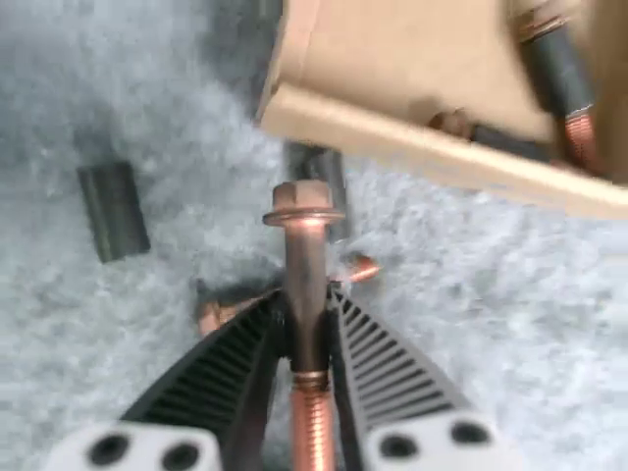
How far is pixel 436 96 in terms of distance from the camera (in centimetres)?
18.6

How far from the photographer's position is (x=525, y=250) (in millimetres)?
200

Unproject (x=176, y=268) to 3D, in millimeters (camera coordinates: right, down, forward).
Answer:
(-54, 13, 174)

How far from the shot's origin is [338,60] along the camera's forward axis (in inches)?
6.98

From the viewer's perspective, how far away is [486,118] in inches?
7.50

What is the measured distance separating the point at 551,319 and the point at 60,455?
0.658ft

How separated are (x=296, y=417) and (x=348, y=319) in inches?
1.18

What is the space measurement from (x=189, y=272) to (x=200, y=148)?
4.9 centimetres

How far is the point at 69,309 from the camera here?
16.8 cm

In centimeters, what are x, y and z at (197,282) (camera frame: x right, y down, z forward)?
(-4.6, 1.9, 17.6)

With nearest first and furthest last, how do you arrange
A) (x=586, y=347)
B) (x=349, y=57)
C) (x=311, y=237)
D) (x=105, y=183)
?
(x=311, y=237) → (x=105, y=183) → (x=349, y=57) → (x=586, y=347)

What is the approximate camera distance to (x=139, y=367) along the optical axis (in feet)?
0.571

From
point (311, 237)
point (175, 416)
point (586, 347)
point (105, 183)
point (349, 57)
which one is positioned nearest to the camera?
point (175, 416)

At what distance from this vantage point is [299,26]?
12.8cm

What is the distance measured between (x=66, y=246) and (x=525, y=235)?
190 mm

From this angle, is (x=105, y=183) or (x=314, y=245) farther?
(x=105, y=183)

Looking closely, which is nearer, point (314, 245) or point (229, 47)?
point (314, 245)

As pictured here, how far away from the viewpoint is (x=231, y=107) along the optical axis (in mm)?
174

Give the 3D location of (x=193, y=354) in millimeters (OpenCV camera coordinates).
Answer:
(-27, 27, 101)

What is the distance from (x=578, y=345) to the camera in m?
0.207

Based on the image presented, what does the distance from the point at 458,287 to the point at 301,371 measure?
10.3 centimetres

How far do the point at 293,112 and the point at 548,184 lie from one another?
0.087 m
